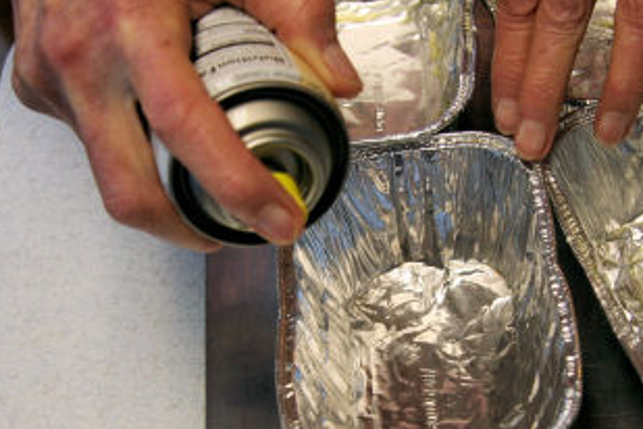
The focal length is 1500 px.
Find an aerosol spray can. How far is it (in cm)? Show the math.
Position in the image: (261, 123)
Edge pixels: (248, 15), (263, 242)
Size in pixels = √((263 − 248)² + (242 − 15)²) = 227 px
Actual size ≈ 6.0 cm
Distance = focal length × actual size / size in pixels = 1500 × 6.0 / 227 = 39.6 cm
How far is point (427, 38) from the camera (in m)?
0.617
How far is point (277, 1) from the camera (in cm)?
42.3
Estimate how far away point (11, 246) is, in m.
0.567
